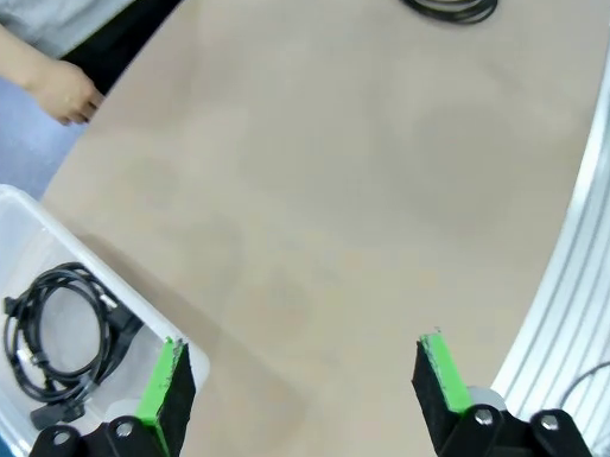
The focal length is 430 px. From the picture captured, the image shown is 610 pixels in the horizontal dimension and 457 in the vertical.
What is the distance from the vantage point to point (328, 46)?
1.709 feet

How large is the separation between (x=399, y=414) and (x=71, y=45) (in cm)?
70.5

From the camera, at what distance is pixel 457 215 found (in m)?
0.444

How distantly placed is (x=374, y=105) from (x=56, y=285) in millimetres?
428

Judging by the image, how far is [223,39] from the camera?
54.7 centimetres

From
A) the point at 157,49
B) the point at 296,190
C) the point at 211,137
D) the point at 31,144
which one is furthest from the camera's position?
the point at 31,144

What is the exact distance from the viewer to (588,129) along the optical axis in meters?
0.449

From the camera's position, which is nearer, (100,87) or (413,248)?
(413,248)

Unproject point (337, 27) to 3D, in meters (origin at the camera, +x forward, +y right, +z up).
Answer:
(0.528, 0.043, 0.267)

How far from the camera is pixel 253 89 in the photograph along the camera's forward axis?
518 millimetres

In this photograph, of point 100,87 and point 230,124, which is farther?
point 100,87

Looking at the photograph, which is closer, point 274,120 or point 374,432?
point 374,432

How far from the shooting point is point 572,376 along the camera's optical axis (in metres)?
0.505

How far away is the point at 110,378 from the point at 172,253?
6.48 inches

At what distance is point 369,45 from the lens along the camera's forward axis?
1.688 feet

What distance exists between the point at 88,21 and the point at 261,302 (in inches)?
20.48

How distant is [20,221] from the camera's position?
0.447 meters

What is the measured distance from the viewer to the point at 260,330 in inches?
17.26

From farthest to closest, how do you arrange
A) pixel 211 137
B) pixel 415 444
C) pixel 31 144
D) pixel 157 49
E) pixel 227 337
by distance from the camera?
pixel 31 144
pixel 157 49
pixel 211 137
pixel 227 337
pixel 415 444

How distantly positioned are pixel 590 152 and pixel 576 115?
0.176 metres

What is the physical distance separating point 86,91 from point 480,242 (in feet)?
2.066

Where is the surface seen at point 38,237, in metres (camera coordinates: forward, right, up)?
(0.486, -0.347, -0.011)

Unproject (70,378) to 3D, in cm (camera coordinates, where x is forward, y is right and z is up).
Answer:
(41.3, -26.4, -16.7)
